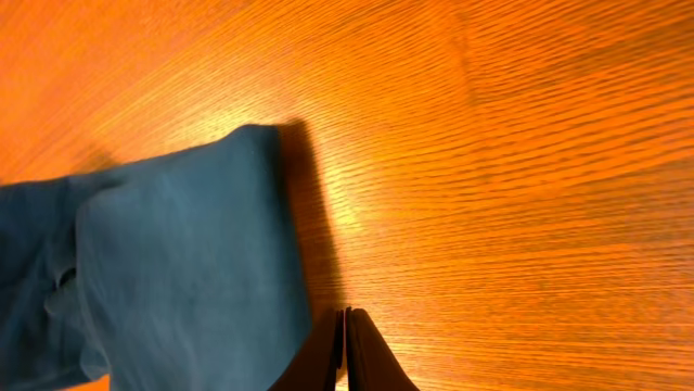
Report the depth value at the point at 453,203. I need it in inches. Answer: About 6.9 in
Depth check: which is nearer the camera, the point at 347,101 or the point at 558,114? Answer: The point at 558,114
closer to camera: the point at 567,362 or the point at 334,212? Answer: The point at 567,362
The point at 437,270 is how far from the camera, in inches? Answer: About 7.3 in
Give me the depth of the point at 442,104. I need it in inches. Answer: About 6.7 in
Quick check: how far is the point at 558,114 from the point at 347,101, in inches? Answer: About 4.0 in
